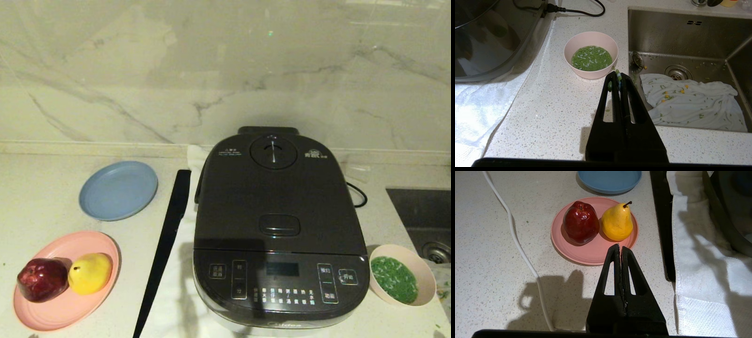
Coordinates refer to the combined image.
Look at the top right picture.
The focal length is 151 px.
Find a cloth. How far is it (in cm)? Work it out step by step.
Pixel: (692, 100)
Edge pixels: (645, 98), (739, 106)
Apparent size = √((739 - 645)² + (106 - 98)²) = 94 px
Actual size ≈ 35.9 cm
Distance = focal length · actual size / apparent size = 151 · 35.9 / 94 = 57.7 cm
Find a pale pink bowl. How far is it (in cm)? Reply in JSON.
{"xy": [591, 54], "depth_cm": 37.3}
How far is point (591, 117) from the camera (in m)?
0.30
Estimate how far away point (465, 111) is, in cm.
29.6
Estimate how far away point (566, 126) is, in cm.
29.1
